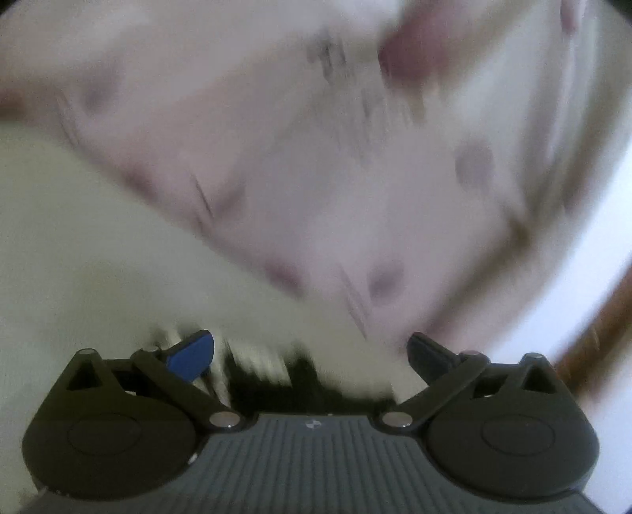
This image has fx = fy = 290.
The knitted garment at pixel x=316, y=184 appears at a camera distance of 0.360 metres.
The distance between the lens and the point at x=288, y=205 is 0.376 metres.
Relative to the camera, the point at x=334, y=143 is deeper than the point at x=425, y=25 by 0.117 metres.
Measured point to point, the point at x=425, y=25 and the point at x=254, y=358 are 0.385 metres apart.
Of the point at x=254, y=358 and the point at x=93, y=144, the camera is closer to the point at x=254, y=358.
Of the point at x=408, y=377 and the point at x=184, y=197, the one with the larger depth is the point at x=408, y=377.
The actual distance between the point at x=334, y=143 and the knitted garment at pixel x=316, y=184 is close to 0.057 metres.
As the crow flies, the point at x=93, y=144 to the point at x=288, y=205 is 0.310 metres.
